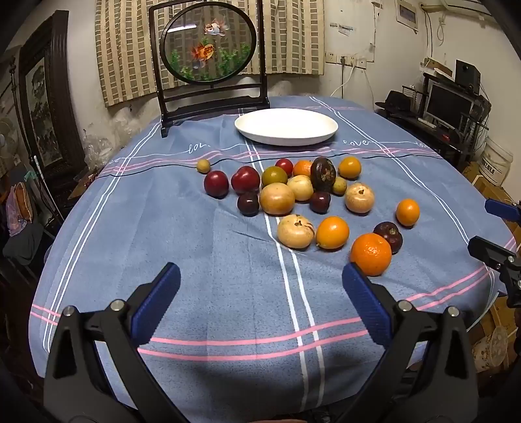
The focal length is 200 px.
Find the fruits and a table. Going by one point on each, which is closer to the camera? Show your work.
Fruits: at (290, 197), depth ≈ 25.4 cm
Table: at (195, 247), depth ≈ 22.3 cm
Comparison: 22.3 < 25.4
Closer to the camera: table
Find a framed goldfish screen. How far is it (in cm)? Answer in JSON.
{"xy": [208, 42], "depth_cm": 44.9}
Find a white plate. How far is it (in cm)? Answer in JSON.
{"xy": [287, 127], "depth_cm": 50.2}
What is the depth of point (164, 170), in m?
0.357
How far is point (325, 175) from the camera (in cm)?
26.7
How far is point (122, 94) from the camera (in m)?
0.902
